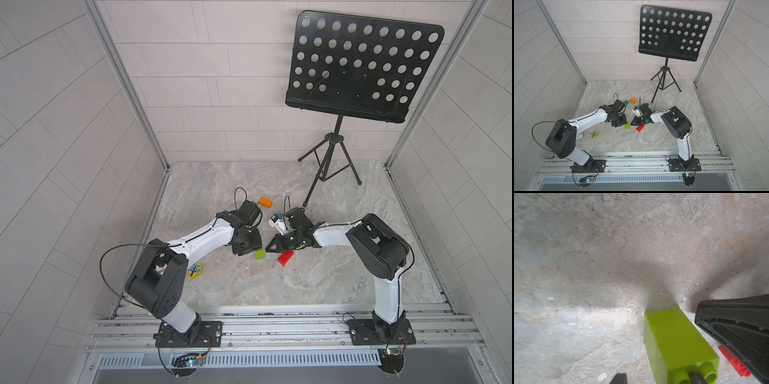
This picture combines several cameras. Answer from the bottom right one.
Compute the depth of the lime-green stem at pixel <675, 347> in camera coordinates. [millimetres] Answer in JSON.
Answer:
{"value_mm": 95}
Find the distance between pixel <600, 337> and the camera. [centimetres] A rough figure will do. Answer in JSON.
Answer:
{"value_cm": 14}
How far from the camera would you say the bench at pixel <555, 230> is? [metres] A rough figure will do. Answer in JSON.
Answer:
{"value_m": 0.10}
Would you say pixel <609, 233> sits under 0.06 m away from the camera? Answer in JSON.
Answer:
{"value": false}
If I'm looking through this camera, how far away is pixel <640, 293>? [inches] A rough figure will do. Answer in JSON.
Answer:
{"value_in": 5}
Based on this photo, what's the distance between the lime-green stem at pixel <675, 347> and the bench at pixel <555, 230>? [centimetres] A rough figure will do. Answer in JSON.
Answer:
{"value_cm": 9}
